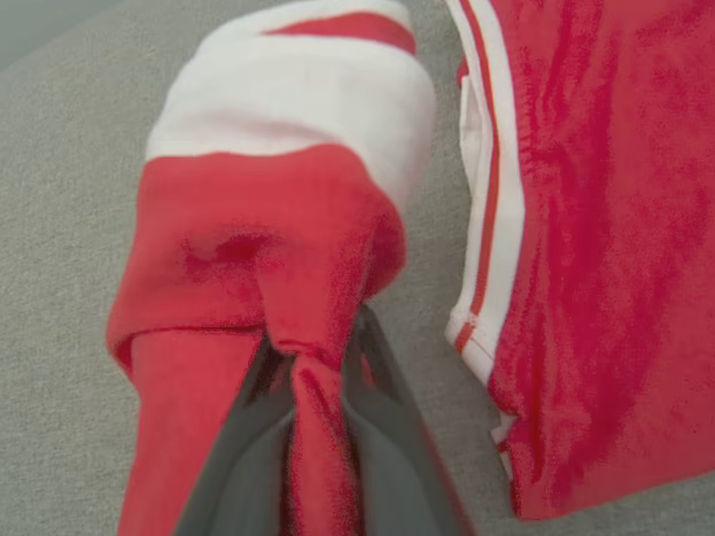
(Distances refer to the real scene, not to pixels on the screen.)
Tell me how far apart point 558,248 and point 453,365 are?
0.171 ft

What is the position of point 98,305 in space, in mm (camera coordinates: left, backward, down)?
(122, -254, 18)

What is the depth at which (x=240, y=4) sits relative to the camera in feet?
1.014

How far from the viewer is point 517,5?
219mm

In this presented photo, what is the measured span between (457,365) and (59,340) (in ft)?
0.623

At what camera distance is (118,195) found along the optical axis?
283 mm

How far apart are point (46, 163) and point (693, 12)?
1.074ft

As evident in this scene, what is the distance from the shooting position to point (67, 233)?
0.955 feet

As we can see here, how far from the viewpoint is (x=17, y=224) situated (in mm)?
317

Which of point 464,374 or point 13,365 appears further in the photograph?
point 13,365

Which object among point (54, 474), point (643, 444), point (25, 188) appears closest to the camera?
point (643, 444)

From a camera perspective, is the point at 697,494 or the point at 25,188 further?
the point at 25,188

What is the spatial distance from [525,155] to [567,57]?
0.123 feet

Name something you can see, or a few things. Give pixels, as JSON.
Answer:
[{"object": "garment", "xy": [270, 220]}]

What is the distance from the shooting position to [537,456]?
168 millimetres

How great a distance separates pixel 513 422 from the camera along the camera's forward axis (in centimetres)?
17.5

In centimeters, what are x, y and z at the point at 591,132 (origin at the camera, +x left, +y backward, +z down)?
(-7.5, -19.1, -4.4)

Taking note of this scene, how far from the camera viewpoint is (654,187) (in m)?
0.177
